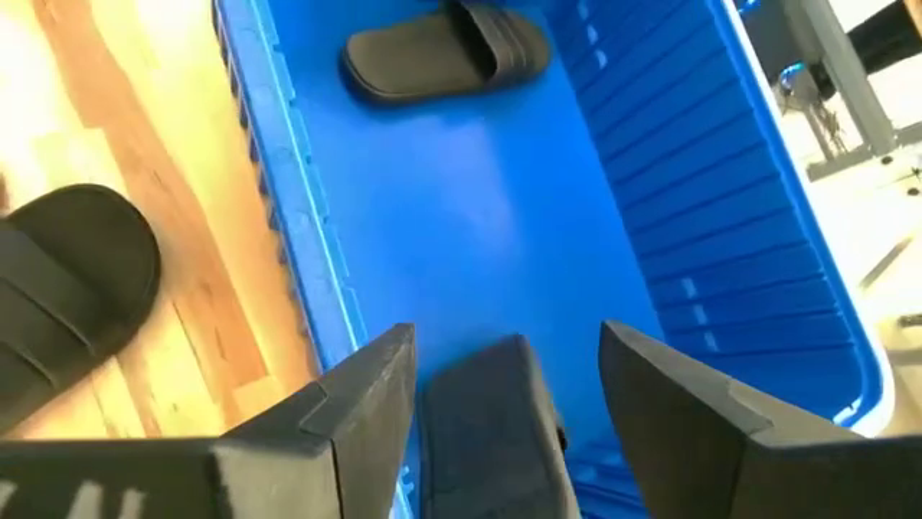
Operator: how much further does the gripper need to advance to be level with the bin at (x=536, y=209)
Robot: ~43.6 centimetres
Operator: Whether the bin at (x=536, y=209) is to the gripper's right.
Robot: yep
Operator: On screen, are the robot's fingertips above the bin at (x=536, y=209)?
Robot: nope
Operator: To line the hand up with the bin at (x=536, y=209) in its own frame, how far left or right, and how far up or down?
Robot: right by 6.8 centimetres / down by 8.0 centimetres
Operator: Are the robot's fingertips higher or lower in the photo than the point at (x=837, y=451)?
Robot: higher
